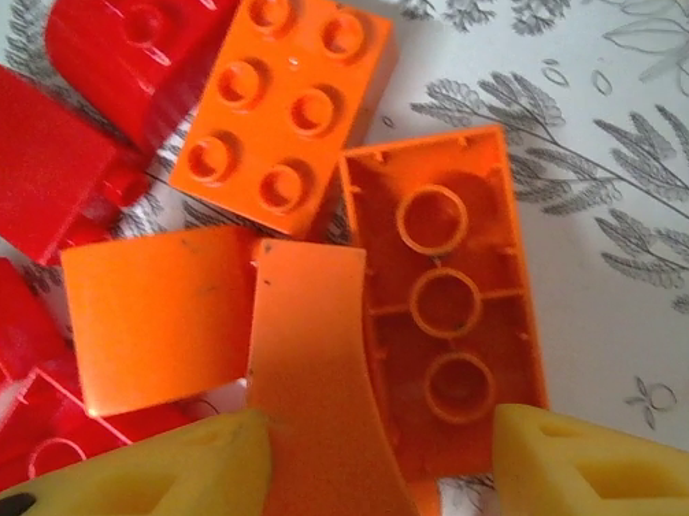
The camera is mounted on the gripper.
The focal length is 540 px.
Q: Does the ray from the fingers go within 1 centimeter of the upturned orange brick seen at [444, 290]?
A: No.
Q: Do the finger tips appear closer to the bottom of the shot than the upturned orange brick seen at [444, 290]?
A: Yes.
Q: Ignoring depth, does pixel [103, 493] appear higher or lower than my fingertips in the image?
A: Lower.
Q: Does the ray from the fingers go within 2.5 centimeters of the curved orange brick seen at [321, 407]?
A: Yes.
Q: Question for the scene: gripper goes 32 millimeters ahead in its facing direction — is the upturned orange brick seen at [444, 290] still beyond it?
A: No.
